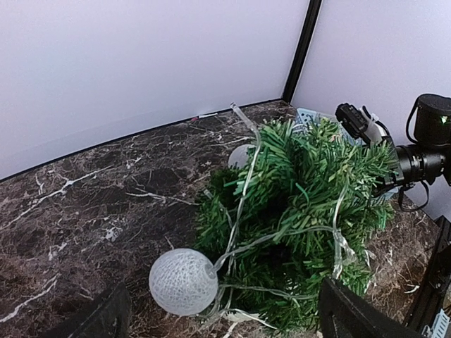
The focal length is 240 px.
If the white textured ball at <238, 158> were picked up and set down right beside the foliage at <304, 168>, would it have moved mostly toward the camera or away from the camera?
toward the camera
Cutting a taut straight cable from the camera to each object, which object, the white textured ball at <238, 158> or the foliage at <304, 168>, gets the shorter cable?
the foliage
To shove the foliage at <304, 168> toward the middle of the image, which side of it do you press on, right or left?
right
